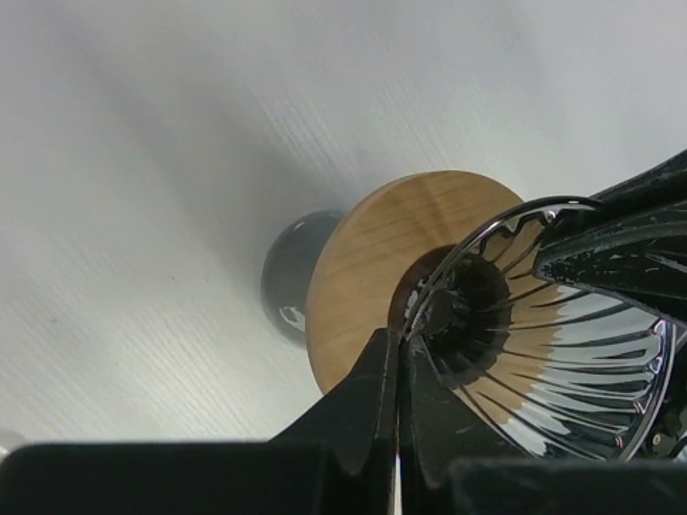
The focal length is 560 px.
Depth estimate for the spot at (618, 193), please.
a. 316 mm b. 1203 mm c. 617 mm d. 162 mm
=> d
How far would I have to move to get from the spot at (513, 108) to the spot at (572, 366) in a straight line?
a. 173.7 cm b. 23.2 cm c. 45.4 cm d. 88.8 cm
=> b
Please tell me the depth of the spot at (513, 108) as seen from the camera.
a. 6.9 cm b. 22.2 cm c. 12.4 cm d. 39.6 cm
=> d
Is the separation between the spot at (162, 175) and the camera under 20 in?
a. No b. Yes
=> b
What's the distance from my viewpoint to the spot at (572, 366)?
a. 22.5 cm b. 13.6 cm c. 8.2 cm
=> a
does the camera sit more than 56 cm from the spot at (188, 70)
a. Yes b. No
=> b
